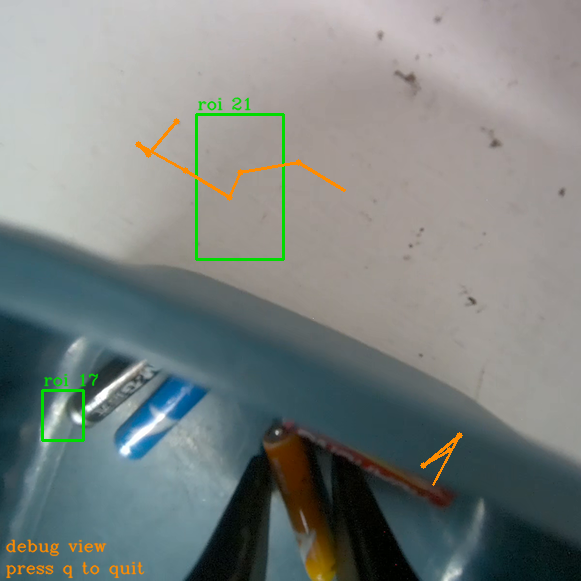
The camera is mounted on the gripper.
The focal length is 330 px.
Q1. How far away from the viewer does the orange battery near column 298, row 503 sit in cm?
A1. 8.6 cm

